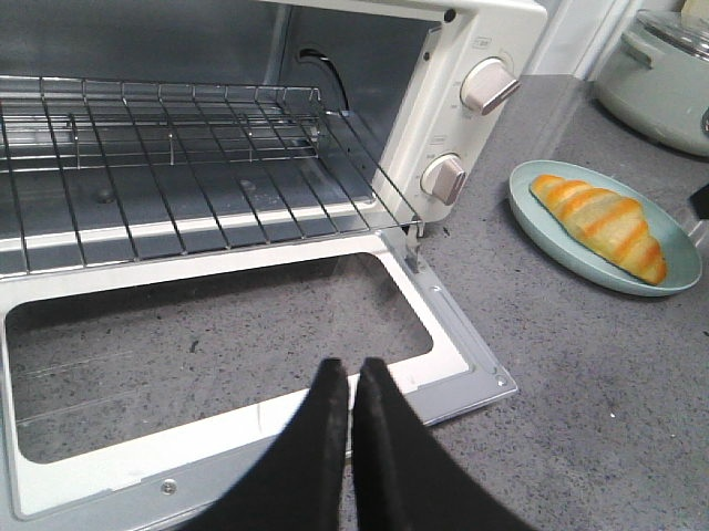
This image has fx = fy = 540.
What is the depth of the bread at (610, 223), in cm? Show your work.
True size: about 14.2 cm
Endpoints: (537, 177), (662, 255)
Size in the image = sqrt((662 - 537)^2 + (255 - 177)^2) = 147 px
Distance = focal length * true size / size in the image = 540 * 14.2 / 147 = 52.2 cm
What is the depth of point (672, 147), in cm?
79.8
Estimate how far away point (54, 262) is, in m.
0.298
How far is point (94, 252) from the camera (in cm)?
31.1
